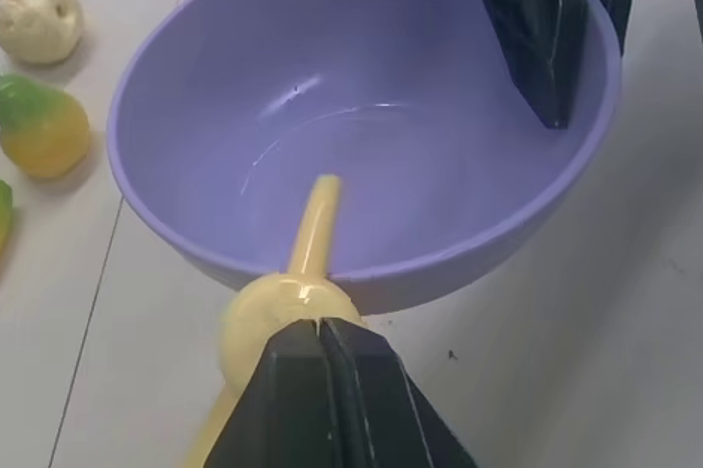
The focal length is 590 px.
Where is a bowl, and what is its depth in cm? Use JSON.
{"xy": [384, 149], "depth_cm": 20.6}
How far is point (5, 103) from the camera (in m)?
0.402
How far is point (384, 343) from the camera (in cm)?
7.9
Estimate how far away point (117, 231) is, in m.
0.424
